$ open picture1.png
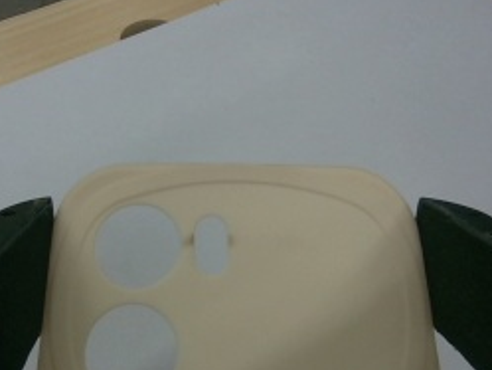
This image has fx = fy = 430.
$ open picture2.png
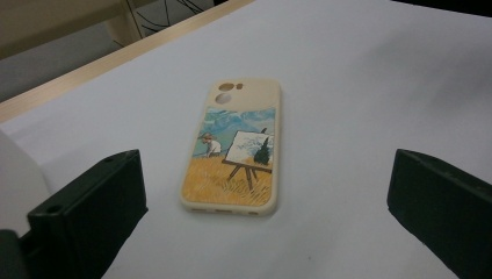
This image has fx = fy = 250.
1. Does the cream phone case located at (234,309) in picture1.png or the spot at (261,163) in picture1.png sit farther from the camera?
The spot at (261,163) in picture1.png, it's more distant.
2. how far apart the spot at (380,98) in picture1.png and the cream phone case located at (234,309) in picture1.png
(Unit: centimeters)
Around 23.4 cm.
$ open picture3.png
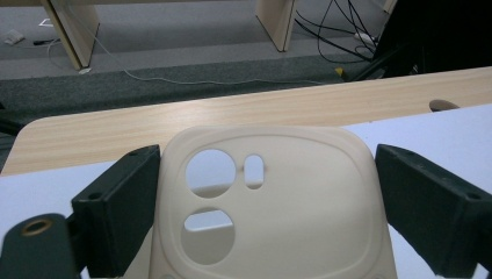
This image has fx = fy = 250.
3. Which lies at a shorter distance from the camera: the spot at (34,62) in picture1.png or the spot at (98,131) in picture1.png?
The spot at (98,131) in picture1.png, I think.
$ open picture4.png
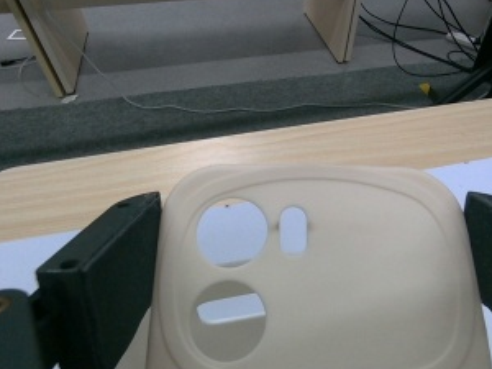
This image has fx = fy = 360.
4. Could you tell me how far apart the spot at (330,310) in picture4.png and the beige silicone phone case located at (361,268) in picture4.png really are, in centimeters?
Around 1.3 cm, point to point.
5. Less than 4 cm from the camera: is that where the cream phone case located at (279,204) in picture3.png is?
No
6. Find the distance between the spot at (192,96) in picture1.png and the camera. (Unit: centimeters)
Depth: 26.5 cm.
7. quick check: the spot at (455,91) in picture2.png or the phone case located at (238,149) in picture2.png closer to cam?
The phone case located at (238,149) in picture2.png is nearer the lens.
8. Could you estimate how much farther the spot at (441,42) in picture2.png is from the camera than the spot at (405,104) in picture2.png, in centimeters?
7.5 cm farther.
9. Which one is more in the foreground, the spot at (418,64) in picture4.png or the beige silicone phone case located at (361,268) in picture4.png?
The nearer one is the beige silicone phone case located at (361,268) in picture4.png.
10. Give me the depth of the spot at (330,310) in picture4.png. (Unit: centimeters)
Around 8.5 cm.
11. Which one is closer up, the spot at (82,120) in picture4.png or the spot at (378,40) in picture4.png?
The spot at (82,120) in picture4.png.
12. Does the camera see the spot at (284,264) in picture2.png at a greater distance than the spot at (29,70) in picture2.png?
No
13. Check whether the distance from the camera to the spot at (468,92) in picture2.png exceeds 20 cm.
Yes
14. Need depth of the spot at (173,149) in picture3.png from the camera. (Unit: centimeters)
9.1 cm from the camera.
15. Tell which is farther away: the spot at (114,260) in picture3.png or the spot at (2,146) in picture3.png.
The spot at (2,146) in picture3.png is the farther one.
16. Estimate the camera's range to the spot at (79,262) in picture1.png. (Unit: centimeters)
The camera is 8.5 cm from the spot at (79,262) in picture1.png.
